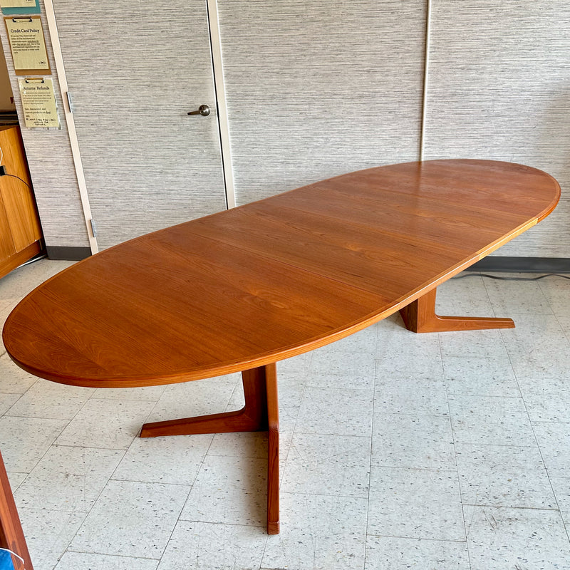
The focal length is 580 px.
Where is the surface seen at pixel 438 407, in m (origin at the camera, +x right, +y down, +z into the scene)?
(0.61, 0.49, 2.29)

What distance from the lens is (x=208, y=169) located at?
3.50 meters

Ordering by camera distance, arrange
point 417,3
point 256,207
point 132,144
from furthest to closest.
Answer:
point 132,144 → point 417,3 → point 256,207

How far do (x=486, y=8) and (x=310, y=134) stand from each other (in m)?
1.10

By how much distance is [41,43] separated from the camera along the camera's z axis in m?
3.38

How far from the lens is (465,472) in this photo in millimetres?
1947

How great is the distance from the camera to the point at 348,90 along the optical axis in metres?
3.20

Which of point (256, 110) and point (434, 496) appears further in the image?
point (256, 110)

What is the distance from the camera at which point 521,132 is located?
3.15 metres

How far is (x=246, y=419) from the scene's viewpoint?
2.18 metres

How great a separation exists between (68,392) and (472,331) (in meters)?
1.91

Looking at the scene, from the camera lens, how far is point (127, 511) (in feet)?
6.10

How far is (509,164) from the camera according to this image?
2.88 m

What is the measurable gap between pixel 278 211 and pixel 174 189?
1549 mm

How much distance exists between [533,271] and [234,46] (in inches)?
85.1

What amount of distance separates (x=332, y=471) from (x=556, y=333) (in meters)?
1.44

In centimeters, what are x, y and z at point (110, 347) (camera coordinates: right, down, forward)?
(-41, 15, 135)

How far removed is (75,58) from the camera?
338 cm

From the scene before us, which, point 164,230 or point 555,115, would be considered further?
point 555,115

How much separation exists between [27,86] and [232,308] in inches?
109

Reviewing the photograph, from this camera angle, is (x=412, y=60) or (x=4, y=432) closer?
(x=4, y=432)

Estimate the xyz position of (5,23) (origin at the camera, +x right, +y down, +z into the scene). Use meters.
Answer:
(-1.64, -1.53, 3.38)

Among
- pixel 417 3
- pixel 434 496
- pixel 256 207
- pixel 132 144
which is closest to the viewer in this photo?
pixel 434 496
